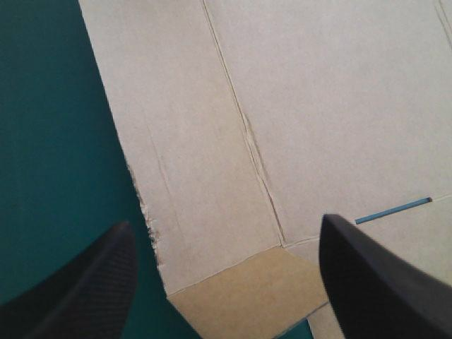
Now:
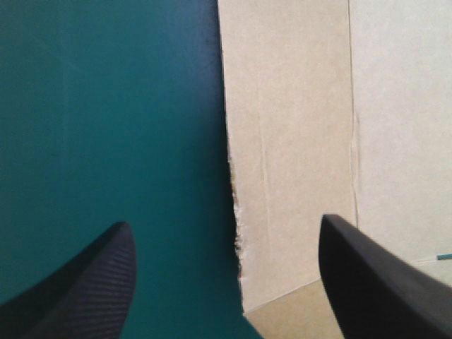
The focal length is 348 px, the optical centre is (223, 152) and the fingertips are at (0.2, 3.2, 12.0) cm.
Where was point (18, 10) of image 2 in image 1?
out of view
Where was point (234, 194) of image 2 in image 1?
[138, 195]
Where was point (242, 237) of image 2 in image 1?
[153, 230]
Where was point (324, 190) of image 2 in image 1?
[229, 181]
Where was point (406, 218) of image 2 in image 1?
[315, 192]
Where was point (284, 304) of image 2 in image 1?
[209, 286]
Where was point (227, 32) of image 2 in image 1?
[105, 72]
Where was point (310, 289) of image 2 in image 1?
[234, 269]
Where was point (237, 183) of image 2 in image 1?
[139, 185]
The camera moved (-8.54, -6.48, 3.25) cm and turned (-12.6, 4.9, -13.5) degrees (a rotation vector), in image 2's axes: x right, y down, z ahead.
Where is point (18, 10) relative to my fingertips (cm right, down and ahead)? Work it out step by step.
Match in image 1: out of view, so can't triangulate
Depth ≈ 24.1 cm
Right of the camera ≈ -14.0 cm
Down from the camera ≈ -9.7 cm
Offset = (right, down, depth) - fingertips = (-14.0, -9.7, 24.1) - (0.2, 3.2, 12.0) = (-14.2, -12.9, 12.1) cm
Between the fingers? no
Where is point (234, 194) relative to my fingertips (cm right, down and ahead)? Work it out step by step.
Match in image 1: (138, 195)
Lens distortion: small
With the camera's turn undone = (138, 195) rotated by (12.6, -4.9, 13.5) degrees = (107, 94)
Disparity in x = 107 - 234 = -127 px
Pixels from centre = 107 - 223 = -116 px
Depth = (focal length · move right - pixels from centre · move ahead) / disparity = (348 · (-8.54) - (-116) · 3.25) / (-127) = (-2971.92 - (-377)) / (-127) = -2594.92 / (-127) = 20.4 cm
Right of the camera = (x - centre x) · depth / focal length = (234 - 223) · 20.4 / 348 = 0.6 cm
Down from the camera = (y - centre y) · depth / focal length = (194 - 152) · 20.4 / 348 = 2.5 cm
Offset = (right, down, depth) - fingertips = (0.6, 2.5, 20.4) - (0.2, 3.2, 12.0) = (0.4, -0.7, 8.4) cm
Between the fingers? no
